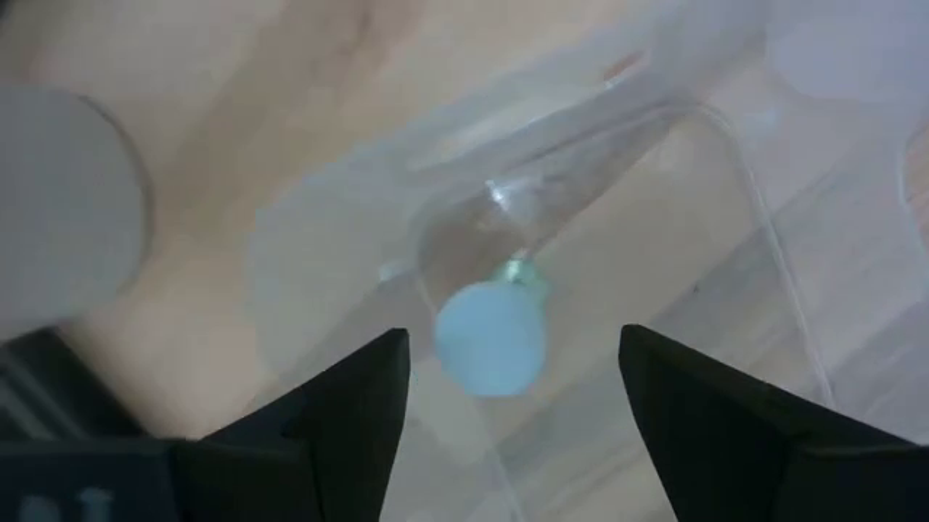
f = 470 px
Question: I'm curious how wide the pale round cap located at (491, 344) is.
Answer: 2.5 cm, roughly.

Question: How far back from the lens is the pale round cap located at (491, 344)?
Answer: I'd estimate 10.5 cm.

